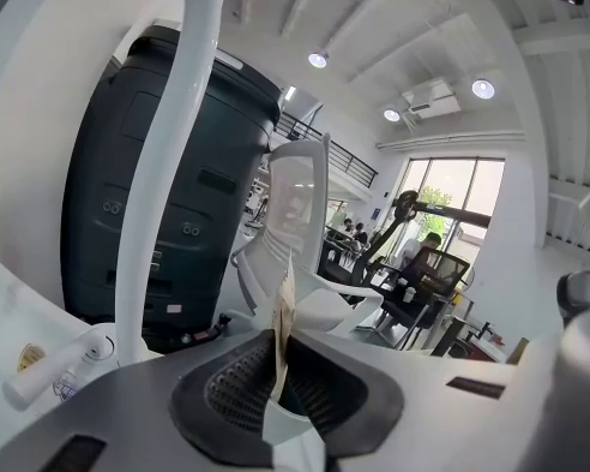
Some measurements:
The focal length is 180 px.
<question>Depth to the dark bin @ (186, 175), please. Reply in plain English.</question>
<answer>It's 41.5 cm away.</answer>
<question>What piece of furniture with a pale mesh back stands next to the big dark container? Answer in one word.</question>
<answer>Chair</answer>
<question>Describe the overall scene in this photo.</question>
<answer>This is a wide-angle, distorted view of a bright indoor workspace with white walls and a high ceiling with lamps. A big dark container and a light-coloured office chair are close to the camera, with part of a gripper at the bottom. People, more chairs and a tall window can be seen in the background.</answer>
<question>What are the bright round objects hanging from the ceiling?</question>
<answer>Ceiling lamps</answer>
